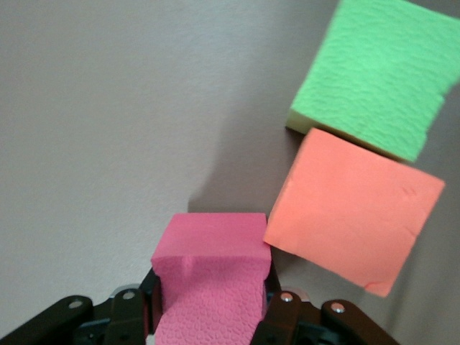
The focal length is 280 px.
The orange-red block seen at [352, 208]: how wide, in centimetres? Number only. 6.3
